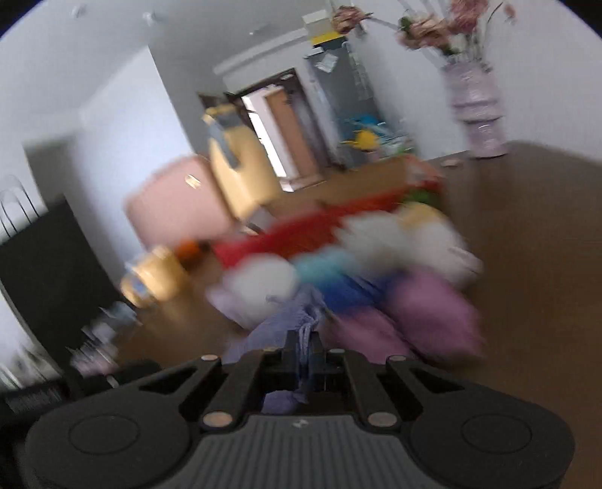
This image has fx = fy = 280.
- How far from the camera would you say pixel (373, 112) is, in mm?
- 2714 millimetres or so.
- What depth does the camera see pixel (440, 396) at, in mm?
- The camera is 64 millimetres from pixel (440, 396).
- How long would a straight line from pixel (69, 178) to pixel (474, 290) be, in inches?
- Best guess: 177.0 inches.
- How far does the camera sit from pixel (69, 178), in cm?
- Its depth is about 279.4 centimetres.
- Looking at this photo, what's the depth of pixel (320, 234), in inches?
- Pixel (320, 234) sits about 14.4 inches away.
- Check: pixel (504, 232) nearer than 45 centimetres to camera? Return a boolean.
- true
